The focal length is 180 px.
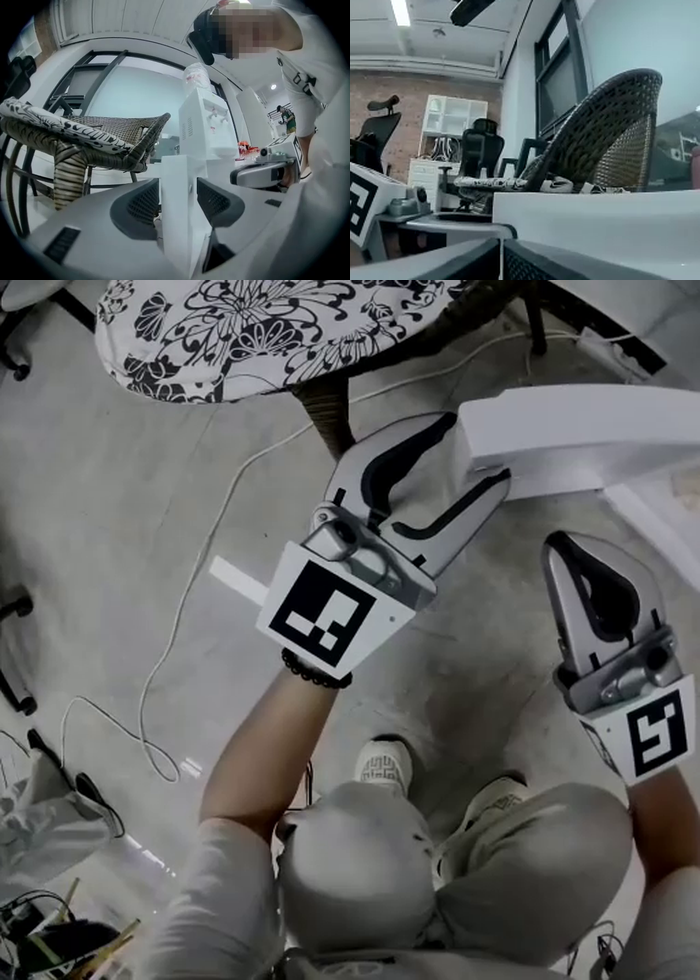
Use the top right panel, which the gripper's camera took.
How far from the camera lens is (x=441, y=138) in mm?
2405

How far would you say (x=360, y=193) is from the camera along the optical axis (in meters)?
0.129

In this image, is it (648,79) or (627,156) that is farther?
(627,156)

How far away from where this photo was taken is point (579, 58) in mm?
1519

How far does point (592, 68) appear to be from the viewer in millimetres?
1447

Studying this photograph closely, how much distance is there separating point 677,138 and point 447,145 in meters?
2.415

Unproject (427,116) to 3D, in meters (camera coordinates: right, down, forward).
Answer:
(-1.547, -0.396, 2.683)

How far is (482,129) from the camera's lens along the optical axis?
1824 mm

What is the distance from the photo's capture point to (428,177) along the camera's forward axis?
7.027 ft

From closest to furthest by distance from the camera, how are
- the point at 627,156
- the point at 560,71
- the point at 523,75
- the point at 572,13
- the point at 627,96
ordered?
the point at 627,96 → the point at 627,156 → the point at 572,13 → the point at 560,71 → the point at 523,75

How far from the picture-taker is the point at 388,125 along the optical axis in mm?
1303

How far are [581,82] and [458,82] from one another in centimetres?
261.7

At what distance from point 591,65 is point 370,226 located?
167.3cm

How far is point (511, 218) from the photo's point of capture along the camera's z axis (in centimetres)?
16.6

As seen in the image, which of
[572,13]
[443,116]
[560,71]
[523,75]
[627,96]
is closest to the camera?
[627,96]

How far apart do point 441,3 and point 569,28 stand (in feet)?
6.155

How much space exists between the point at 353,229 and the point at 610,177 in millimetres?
560

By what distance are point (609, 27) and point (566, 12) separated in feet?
2.325

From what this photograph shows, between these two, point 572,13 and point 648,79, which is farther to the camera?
point 572,13

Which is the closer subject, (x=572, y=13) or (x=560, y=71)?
(x=572, y=13)

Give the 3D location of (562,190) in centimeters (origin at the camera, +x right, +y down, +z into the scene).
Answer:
(5.5, 7.1, 25.5)

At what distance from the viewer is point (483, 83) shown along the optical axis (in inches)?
136.92

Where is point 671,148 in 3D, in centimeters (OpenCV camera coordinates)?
(82.5, 4.2, 90.4)
